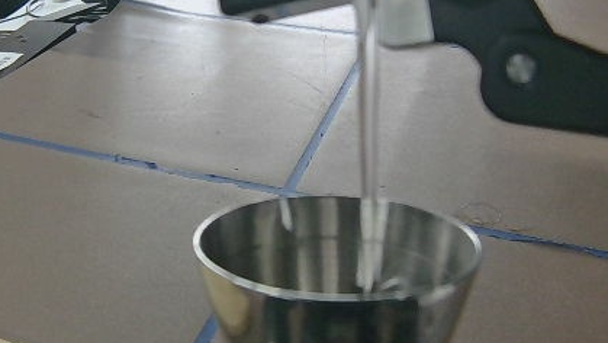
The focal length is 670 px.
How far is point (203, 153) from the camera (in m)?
0.67
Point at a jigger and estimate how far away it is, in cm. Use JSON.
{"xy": [293, 300], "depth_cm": 16.7}
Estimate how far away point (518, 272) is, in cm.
51.4
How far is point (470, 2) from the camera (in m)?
0.12
